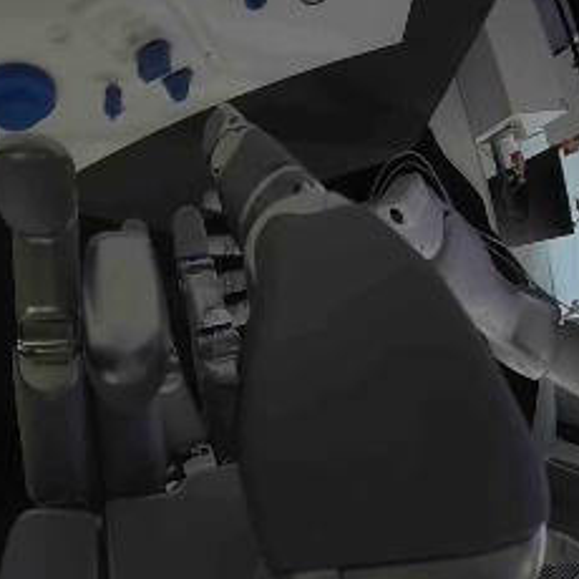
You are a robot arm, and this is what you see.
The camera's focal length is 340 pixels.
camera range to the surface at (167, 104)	11.1 inches
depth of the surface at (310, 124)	16.8 inches
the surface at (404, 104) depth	17.1 inches
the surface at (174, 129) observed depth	13.1 inches
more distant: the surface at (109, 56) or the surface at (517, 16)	the surface at (517, 16)
